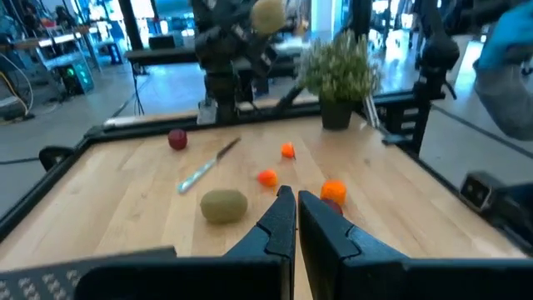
Q: Horizontally speaking, does the red fruit seen at [176, 134] need to move left or right to be in the middle of the image?
A: right
Q: The red fruit seen at [176, 134] doesn't move. Which way, right or left, does the potted plant need to travel in the image to reach it?
A: left
Q: Can you tell me if the brownish-green oval fruit seen at [225, 202] is narrow enough for a gripper that opens to 2 centimeters?
A: no
Q: The brownish-green oval fruit seen at [225, 202] is fixed in place. Closer to the camera or farther from it: which way does the red fruit seen at [176, 134] have to go to reach it?
A: closer
Q: Horizontally in the image, is the brownish-green oval fruit seen at [225, 202] on the left or the right of the potted plant?
A: left
Q: For reaching the red fruit seen at [176, 134], does the potted plant go up or down in the picture?
A: down
